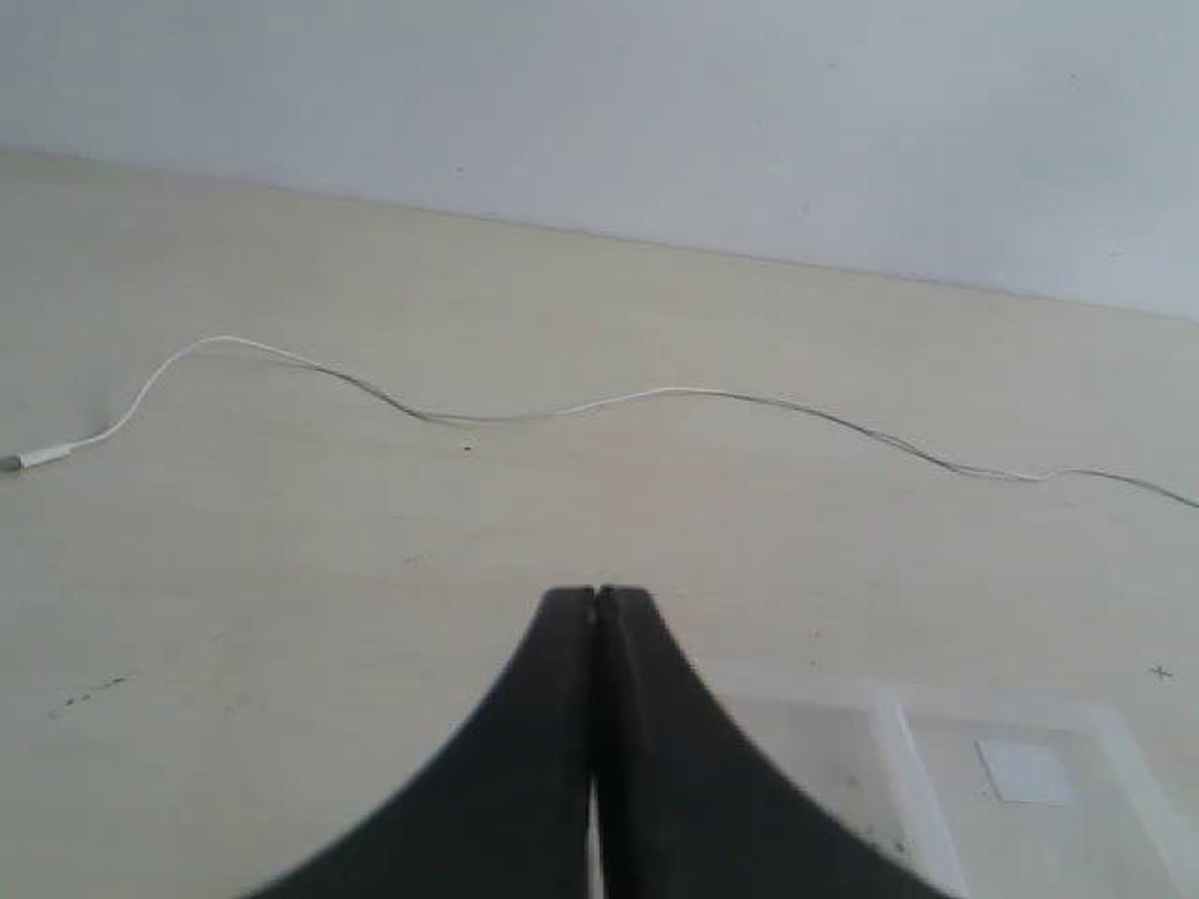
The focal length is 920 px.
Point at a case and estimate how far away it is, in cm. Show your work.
Position in the image: (1012, 789)
Endpoints: (985, 768), (1066, 775)
Size in the image = sqrt((1066 - 985)**2 + (775 - 768)**2) = 81 px
Physical size ~ 3.1 cm
Distance = focal length * physical size / size in the image = 920 * 3.1 / 81 = 35.2 cm
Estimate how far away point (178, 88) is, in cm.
61.4
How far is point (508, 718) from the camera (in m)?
0.084
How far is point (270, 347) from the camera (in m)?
0.486
